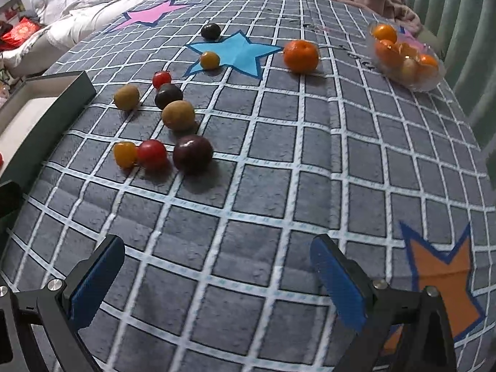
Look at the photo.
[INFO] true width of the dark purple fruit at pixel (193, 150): 2.6 centimetres
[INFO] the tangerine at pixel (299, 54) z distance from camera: 19.1 centimetres
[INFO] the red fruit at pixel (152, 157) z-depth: 15.3 centimetres
